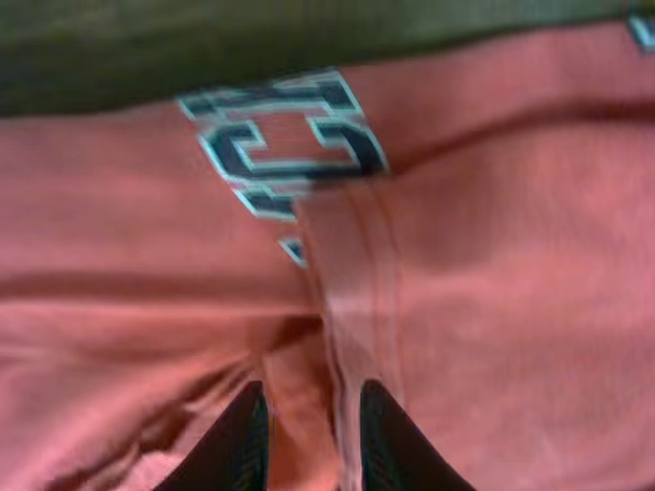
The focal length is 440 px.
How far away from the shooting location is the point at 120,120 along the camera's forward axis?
117 mm

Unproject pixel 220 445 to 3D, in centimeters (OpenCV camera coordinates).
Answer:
(-1.6, 3.0, 6.6)

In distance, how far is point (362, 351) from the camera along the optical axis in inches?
5.24

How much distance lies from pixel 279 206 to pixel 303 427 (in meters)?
0.07

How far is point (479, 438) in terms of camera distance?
147mm

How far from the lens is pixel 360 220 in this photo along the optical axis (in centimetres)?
12.4

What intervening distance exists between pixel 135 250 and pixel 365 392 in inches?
3.22

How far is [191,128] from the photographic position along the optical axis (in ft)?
0.38

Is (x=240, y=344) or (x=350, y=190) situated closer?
(x=350, y=190)

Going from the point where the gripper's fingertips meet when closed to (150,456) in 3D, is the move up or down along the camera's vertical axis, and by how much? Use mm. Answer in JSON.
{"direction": "down", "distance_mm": 39}

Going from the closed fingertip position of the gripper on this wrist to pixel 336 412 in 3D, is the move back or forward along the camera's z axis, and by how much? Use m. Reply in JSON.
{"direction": "forward", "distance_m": 0.045}

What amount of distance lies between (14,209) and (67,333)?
41 mm

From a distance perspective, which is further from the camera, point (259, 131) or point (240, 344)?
point (240, 344)

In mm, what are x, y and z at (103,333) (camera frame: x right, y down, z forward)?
(-72, 28, 139)

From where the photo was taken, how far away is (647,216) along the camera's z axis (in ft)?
0.43

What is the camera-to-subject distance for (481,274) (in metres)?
0.13

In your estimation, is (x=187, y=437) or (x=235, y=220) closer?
(x=235, y=220)

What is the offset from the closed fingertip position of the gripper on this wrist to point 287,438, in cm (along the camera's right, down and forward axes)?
(-1.0, 2.9, 4.8)

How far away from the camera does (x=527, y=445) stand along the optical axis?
14.8cm

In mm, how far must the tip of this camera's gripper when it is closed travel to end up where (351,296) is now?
38

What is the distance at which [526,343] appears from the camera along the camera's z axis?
5.51 inches

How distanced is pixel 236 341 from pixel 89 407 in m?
0.06

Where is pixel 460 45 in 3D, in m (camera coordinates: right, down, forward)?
(0.040, -0.060, 0.133)

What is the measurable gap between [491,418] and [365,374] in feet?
0.16

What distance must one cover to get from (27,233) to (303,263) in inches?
3.18
